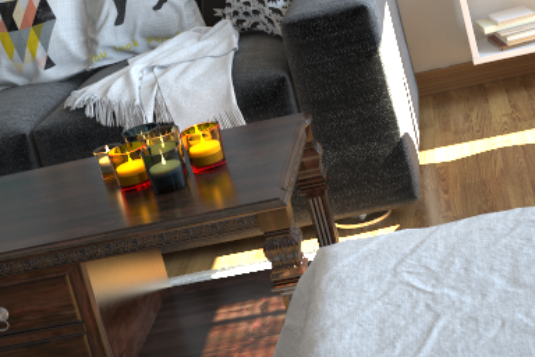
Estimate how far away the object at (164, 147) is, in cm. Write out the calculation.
Endpoints: (171, 123), (149, 171)
True span ~ 10.7 cm
Apparent span = sqrt((171 - 149)**2 + (171 - 123)**2) = 53 px
Focal length ~ 1240 px
Depth = focal length * true span / apparent span = 1240 * 10.7 / 53 = 250.3 cm
